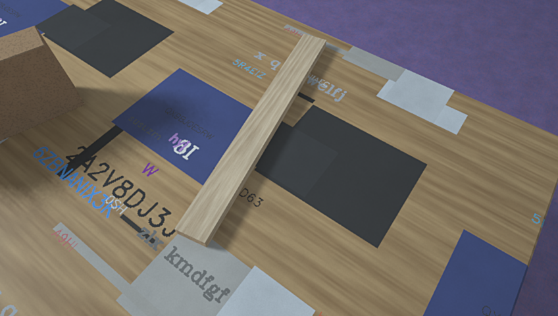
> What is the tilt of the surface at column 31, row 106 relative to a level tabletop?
approx. 90 deg
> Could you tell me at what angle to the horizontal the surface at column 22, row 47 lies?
approx. 0 deg
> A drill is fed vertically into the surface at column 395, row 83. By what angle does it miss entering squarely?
approx. 0 deg
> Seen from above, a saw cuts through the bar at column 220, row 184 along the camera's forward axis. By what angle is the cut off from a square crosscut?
approx. 65 deg
